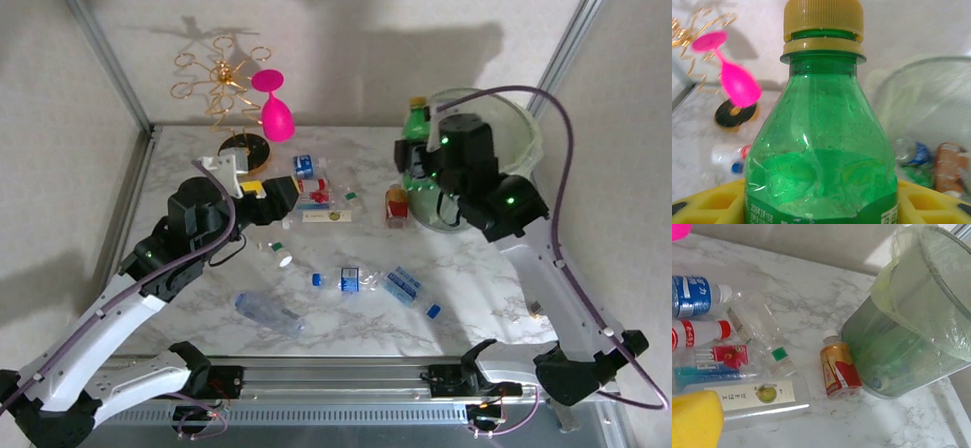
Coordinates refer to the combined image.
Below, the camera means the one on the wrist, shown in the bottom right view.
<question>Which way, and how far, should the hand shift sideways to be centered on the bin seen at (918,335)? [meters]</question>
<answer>0.107 to the right</answer>
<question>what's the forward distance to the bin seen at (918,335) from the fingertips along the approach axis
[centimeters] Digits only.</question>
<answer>30.2</answer>
